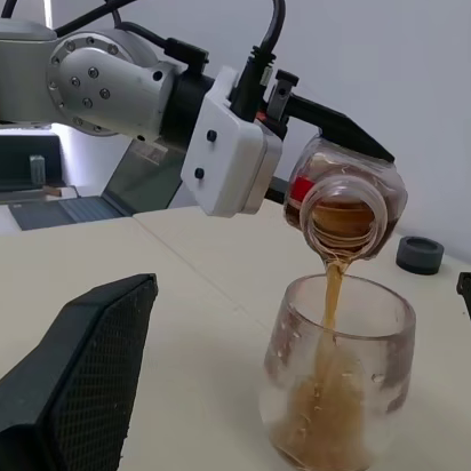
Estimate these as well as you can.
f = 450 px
Query: What does the small dark cap measure across? Measure in cm.
Result: roughly 6.0 centimetres
Query: From this vantage point, how far off is the drink? Measure in cm.
Result: The depth is 24.4 centimetres.
Query: Give an estimate of the distance between the drink and the small dark cap. Measure in cm.
Result: Around 41.2 centimetres.
